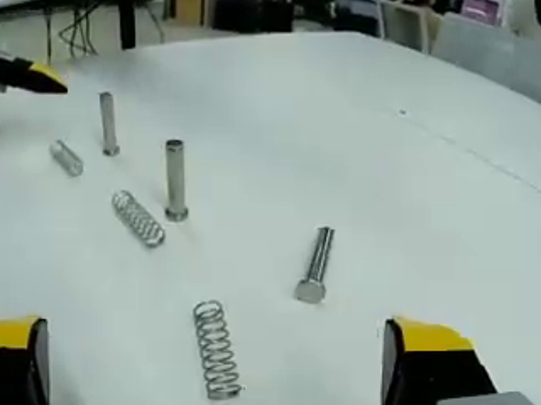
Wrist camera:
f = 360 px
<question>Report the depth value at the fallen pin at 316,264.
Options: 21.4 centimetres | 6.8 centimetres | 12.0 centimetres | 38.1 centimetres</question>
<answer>21.4 centimetres</answer>
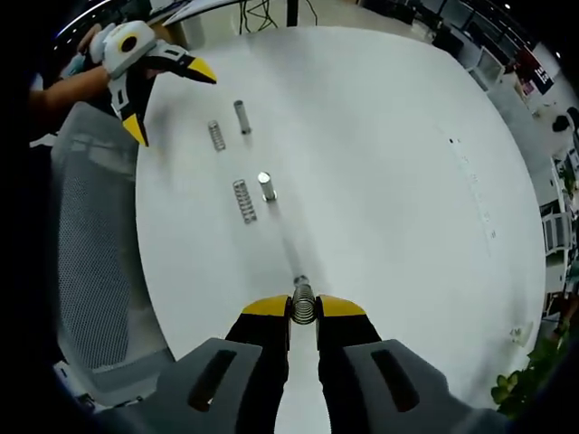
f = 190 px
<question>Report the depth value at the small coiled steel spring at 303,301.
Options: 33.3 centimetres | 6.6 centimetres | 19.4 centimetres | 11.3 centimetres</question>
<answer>11.3 centimetres</answer>
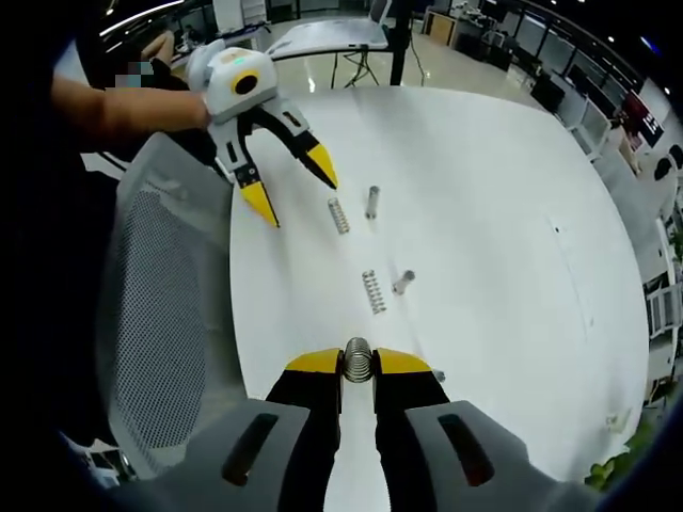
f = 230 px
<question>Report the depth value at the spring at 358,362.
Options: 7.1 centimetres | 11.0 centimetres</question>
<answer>11.0 centimetres</answer>
